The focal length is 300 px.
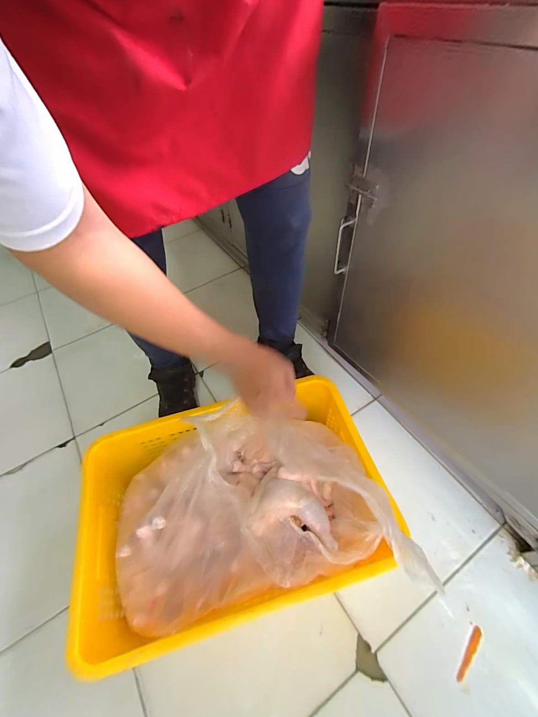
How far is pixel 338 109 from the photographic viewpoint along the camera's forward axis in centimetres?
57.1

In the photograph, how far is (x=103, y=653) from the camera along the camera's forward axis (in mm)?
455

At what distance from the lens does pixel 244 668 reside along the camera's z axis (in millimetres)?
586

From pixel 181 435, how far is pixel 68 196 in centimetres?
51.3

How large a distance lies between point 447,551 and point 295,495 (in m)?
0.42

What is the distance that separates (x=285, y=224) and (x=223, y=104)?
0.574 ft

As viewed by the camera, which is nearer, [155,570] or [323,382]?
[155,570]

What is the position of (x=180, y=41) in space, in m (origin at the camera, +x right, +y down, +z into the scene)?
(-0.098, -0.351, 0.337)

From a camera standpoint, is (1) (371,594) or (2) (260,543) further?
(1) (371,594)

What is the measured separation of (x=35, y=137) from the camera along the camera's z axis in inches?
8.32

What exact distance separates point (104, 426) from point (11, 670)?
20.42 inches

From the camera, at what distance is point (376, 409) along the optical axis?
0.89 m

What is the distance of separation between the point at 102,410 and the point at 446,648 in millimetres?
1012

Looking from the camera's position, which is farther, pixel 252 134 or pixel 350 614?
pixel 350 614

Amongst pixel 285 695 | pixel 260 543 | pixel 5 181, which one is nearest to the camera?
pixel 5 181

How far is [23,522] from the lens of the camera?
0.77 meters

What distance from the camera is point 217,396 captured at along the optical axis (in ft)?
3.01

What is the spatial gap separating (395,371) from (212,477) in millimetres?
469

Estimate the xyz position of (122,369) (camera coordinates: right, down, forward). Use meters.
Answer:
(-0.506, 0.037, 1.052)

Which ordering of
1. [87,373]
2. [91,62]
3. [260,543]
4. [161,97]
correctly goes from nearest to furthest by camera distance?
1. [91,62]
2. [161,97]
3. [260,543]
4. [87,373]

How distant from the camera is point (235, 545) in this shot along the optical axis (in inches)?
20.40

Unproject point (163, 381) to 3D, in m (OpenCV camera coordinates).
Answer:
(-0.282, 0.062, 0.813)

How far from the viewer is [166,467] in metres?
0.63
